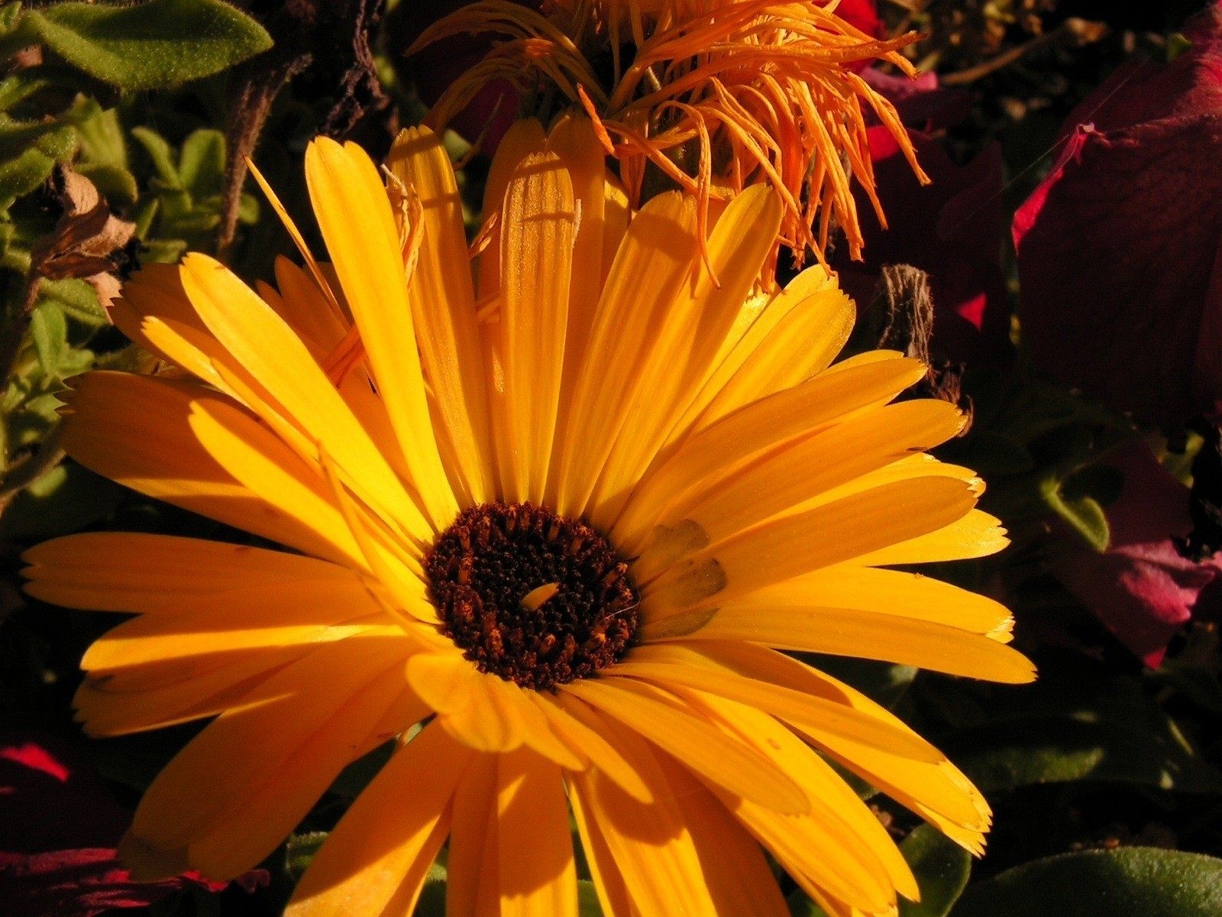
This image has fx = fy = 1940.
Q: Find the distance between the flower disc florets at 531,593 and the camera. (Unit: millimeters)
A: 136 millimeters
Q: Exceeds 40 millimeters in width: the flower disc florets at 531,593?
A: No
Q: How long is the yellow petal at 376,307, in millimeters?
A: 26 millimeters
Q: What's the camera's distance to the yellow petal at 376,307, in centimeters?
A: 12 centimeters
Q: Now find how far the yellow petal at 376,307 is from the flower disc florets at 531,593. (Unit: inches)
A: 1 inch
